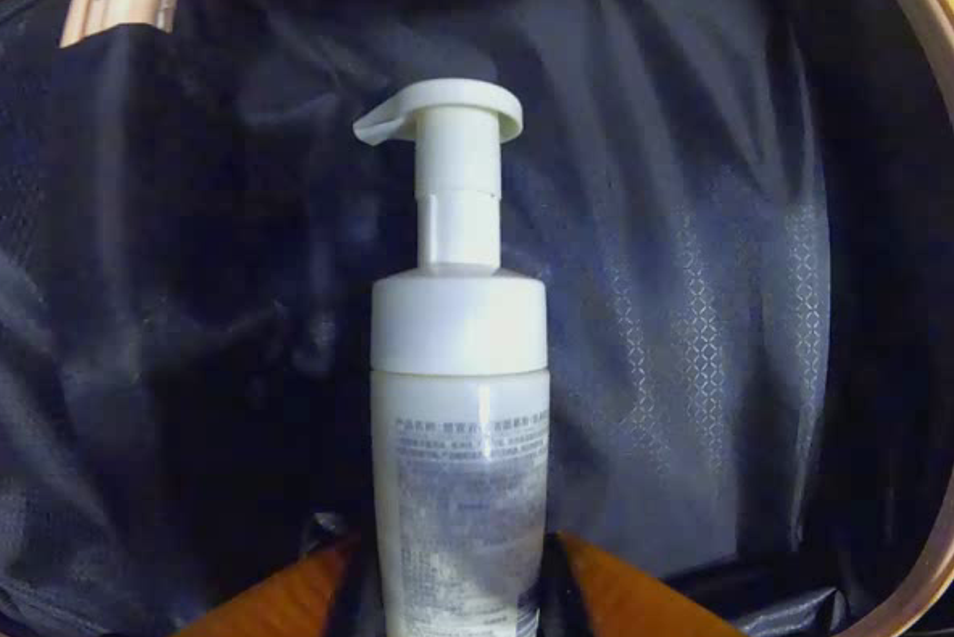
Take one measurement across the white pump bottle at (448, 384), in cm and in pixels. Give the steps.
Physical span ~ 4.0 cm
Endpoints: (371, 388), (548, 379)
Apparent span = sqrt((548 - 371)**2 + (388 - 379)**2) = 177 px
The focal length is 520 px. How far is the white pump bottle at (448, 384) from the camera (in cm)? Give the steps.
Depth = focal length * physical span / apparent span = 520 * 4.0 / 177 = 11.8 cm
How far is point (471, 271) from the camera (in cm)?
11.5
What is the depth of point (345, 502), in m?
0.147
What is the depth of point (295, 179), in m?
0.141
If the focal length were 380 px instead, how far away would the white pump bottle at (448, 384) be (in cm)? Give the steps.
Depth = focal length * physical span / apparent span = 380 * 4.0 / 177 = 8.6 cm
